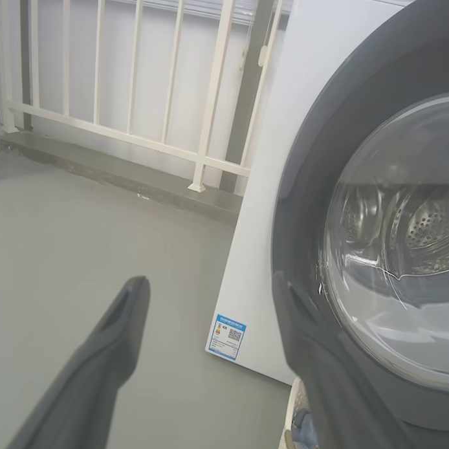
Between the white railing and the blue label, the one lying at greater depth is the white railing.
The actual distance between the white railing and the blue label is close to forty-three inches.
